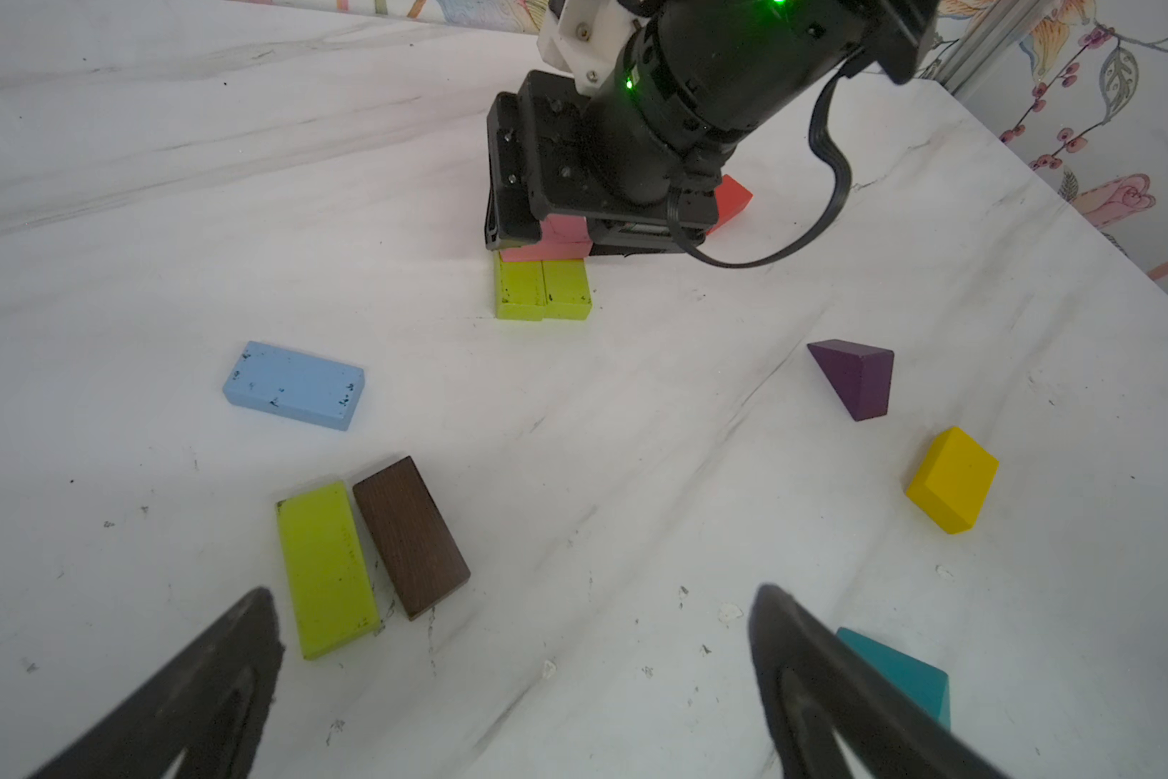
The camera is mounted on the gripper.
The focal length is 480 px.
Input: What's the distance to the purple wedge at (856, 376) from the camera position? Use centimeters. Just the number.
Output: 31.1
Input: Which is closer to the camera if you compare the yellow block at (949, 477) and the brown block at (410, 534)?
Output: brown block
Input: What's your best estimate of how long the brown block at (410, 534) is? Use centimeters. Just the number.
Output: 6.3
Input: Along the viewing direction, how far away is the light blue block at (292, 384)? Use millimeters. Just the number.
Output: 242
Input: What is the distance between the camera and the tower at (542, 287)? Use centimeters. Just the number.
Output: 30.7
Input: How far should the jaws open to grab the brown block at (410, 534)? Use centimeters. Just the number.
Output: 3.0
